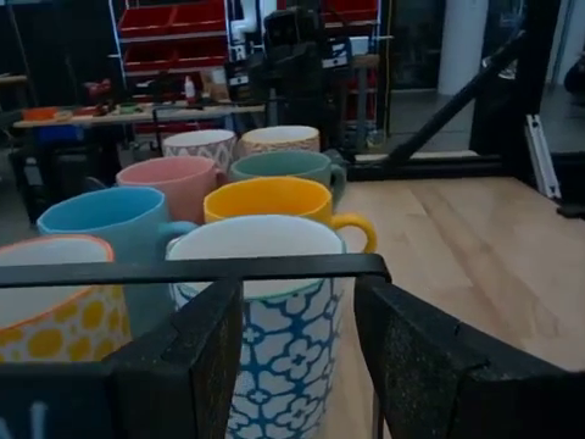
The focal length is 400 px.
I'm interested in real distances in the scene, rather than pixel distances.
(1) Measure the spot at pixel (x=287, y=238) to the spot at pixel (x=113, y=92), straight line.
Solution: 351.1 centimetres
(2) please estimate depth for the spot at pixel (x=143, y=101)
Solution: 326.2 centimetres
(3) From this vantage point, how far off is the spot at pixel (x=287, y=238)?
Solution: 20.5 centimetres
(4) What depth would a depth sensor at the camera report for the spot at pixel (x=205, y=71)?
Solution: 278.7 centimetres
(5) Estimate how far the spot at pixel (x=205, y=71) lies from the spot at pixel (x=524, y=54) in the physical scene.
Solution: 249.0 centimetres
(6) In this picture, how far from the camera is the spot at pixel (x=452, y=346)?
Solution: 6.6 centimetres
